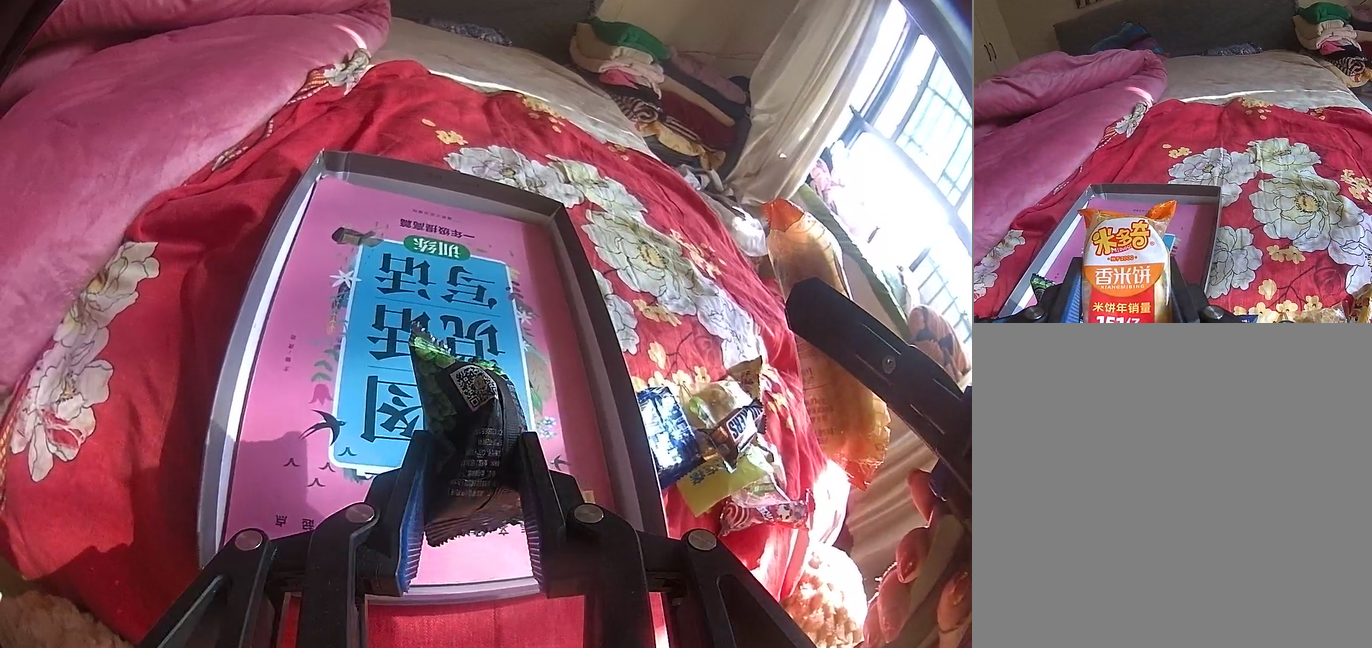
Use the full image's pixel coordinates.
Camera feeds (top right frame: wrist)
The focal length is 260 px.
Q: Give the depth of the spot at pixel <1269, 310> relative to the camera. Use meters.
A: 0.215 m.
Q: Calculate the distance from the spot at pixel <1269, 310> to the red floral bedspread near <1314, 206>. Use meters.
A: approx 0.177 m
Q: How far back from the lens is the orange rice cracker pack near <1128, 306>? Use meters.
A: Roughly 0.085 m from the viewpoint.
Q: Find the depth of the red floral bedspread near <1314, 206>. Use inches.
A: Roughly 12.9 in.
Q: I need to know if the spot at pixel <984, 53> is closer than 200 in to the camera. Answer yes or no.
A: yes
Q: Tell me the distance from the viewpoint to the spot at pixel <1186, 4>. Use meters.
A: That's 1.799 m.
